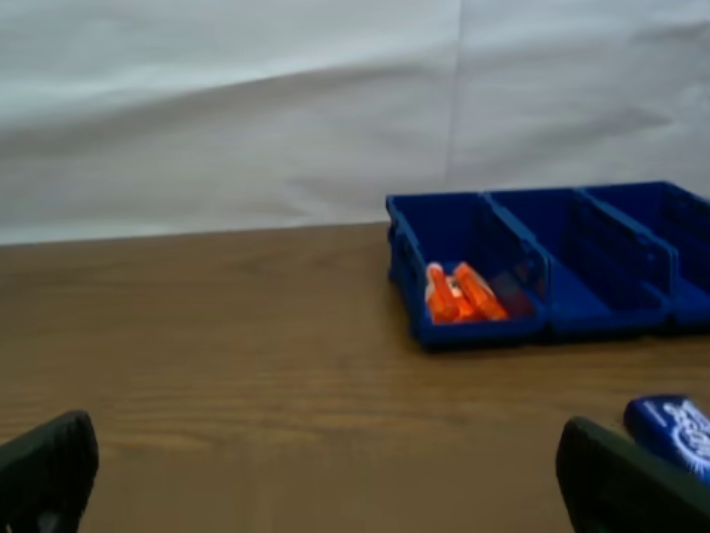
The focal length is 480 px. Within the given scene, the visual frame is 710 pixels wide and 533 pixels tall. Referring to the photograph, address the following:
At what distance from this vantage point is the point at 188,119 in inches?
21.17

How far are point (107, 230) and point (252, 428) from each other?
39.1 cm

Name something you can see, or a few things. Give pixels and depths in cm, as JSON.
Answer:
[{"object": "orange candies", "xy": [463, 290], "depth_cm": 43.7}, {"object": "tray", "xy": [593, 259], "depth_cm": 47.4}]

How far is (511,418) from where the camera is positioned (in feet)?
1.12

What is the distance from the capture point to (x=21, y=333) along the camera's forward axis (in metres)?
0.41

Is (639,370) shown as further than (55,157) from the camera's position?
No

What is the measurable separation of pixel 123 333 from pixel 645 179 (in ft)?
2.18

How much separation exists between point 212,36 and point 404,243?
312 millimetres

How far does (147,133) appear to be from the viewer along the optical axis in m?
0.54

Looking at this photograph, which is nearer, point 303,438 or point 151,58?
point 303,438

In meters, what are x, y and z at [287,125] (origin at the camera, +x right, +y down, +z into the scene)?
(-0.079, -0.165, 0.556)

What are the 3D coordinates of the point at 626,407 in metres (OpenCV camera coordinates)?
(0.180, 0.094, 0.333)

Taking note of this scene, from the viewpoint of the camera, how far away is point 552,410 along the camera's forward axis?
1.138ft

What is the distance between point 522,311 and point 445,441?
0.440ft

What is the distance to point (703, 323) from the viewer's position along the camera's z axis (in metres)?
0.41

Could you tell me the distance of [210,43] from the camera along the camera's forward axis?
50.5 centimetres

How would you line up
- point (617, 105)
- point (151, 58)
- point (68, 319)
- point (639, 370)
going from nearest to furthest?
point (639, 370), point (68, 319), point (151, 58), point (617, 105)

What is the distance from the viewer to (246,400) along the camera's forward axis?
349 millimetres
